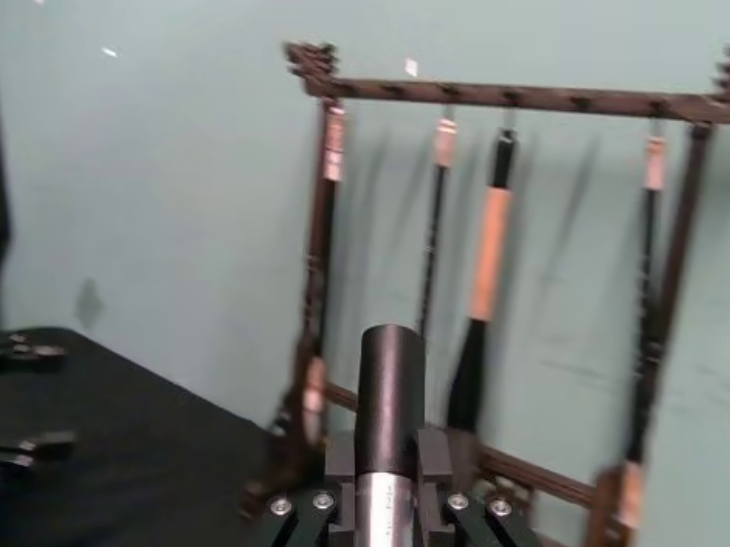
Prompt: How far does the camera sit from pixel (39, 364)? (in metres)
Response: 0.411 m, roughly.

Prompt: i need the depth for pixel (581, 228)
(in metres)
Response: Roughly 0.405 m.

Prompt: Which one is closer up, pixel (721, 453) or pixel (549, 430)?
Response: Pretty sure it's pixel (721, 453).

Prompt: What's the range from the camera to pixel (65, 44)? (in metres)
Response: About 0.775 m.

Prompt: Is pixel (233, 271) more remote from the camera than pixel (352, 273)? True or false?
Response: true

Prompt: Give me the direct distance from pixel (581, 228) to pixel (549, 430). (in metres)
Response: I'd say 0.145 m.

